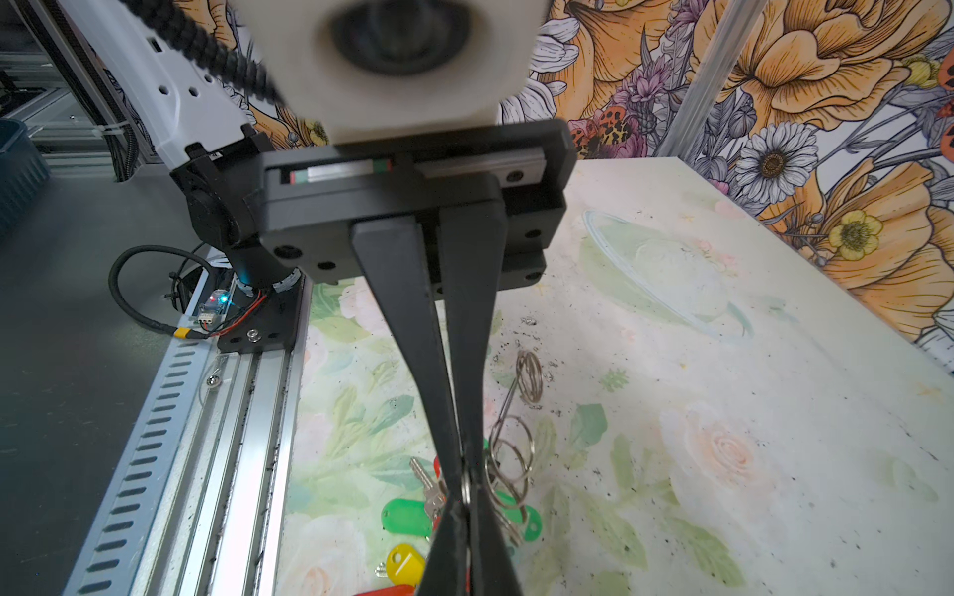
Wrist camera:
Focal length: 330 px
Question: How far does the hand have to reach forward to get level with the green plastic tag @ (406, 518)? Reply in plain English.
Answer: The green plastic tag @ (406, 518) lies ahead of the gripper tips, along the gripper axis, by 10.1 cm.

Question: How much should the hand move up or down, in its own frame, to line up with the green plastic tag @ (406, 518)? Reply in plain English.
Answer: In the end effector's frame, the vertical correction needed to align with the green plastic tag @ (406, 518) is 15.6 cm down.

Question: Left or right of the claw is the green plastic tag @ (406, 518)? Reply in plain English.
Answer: Relative to my fingers, the green plastic tag @ (406, 518) is on my left.

